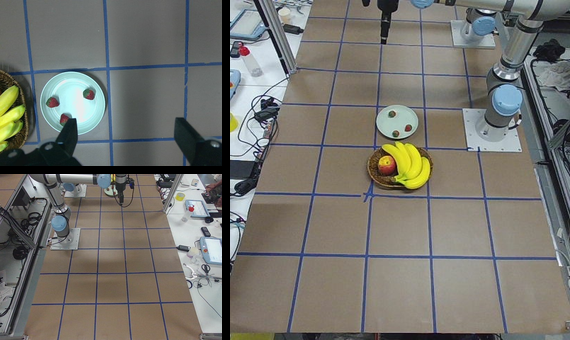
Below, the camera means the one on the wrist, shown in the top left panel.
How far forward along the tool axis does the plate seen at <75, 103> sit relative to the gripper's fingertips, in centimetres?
33.8
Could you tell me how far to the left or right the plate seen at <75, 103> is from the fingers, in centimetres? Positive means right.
-14.2
